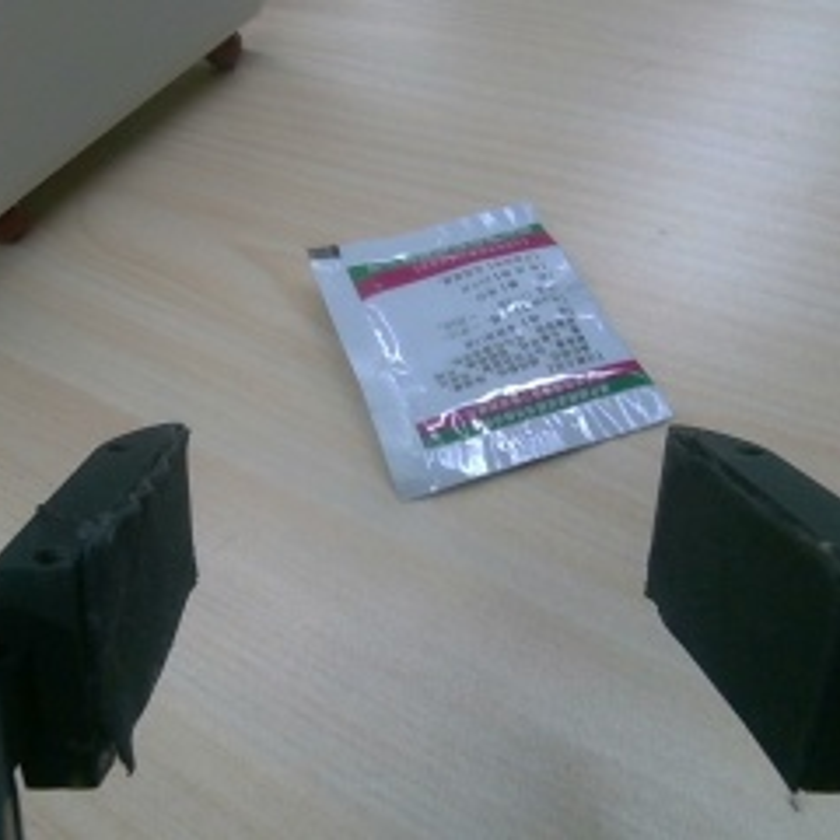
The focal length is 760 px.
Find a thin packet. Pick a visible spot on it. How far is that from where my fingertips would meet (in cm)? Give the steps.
Where the fingertips would meet: at (412, 464), depth ≈ 11.2 cm
Thin packet: at (505, 379), depth ≈ 18.8 cm
Forward = object depth - fingertip depth = 18.8 - 11.2 = 7.6 cm
Right of the fingertips ≈ 2.9 cm
Down from the fingertips ≈ -1.6 cm
Total distance = √(forward² + right² + down²) = √(7.6² + 2.9² + (-1.6)²) = 8.3 cm
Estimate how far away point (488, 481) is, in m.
0.179
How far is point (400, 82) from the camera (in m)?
0.292
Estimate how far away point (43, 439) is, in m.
0.200
